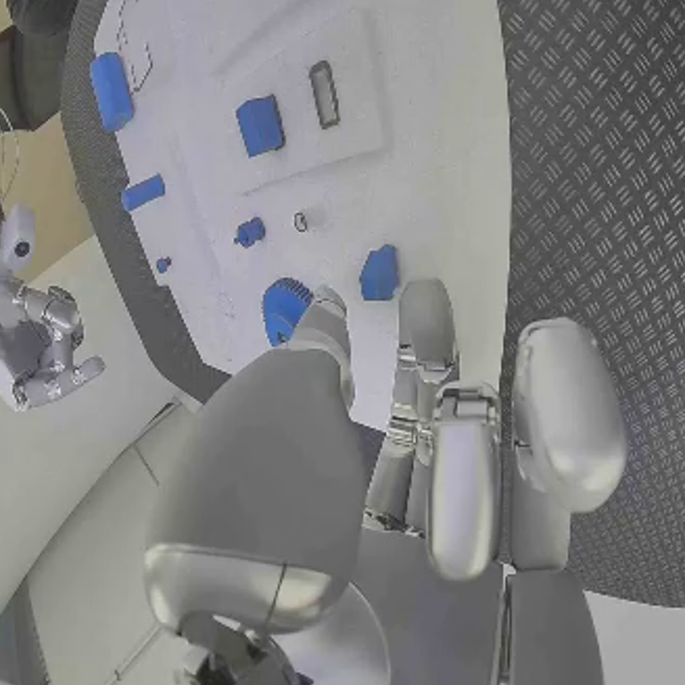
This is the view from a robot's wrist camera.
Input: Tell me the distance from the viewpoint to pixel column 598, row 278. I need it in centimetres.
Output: 9.1 cm
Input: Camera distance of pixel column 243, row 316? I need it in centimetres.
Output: 25.6 cm
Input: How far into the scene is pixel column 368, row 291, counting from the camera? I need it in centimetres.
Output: 13.2 cm
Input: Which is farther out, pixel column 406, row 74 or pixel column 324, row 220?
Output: pixel column 324, row 220
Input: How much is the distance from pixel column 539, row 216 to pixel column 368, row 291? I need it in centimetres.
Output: 8.1 cm
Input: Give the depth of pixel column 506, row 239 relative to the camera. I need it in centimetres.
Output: 10.6 cm
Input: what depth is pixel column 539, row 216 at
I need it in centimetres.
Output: 9.7 cm
